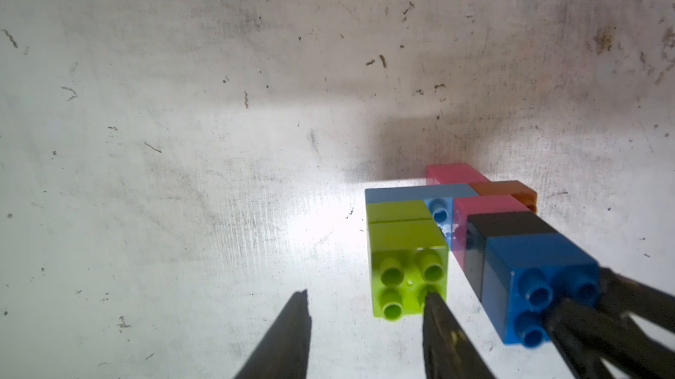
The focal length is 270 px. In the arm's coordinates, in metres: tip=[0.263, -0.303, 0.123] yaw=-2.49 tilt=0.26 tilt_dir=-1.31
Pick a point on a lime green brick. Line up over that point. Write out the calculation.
Lime green brick: pixel (406, 246)
Going straight down, the gripper lands at: (362, 274)
Offset right in the image ~ 0.018 m
Offset up in the image ~ 0.010 m
Image right, in the arm's axes = (cos(yaw), sin(yaw)) = (cos(-2.49), sin(-2.49)) = (-0.795, -0.606)
Image up, in the arm's axes = (-sin(yaw), cos(yaw)) = (0.606, -0.795)
Move = offset right * image right + offset up * image up = 0.018 * (-0.795, -0.606) + 0.010 * (0.606, -0.795) = (-0.008, -0.019) m
Goal = tip + move = (0.263, -0.303) + (-0.008, -0.019) = (0.255, -0.322) m
Length of the move = sqrt((-0.008)**2 + (-0.019)**2) = 0.021 m
Lined up to begin with (within 0.02 m)? 0.021 >= 0.02, so no
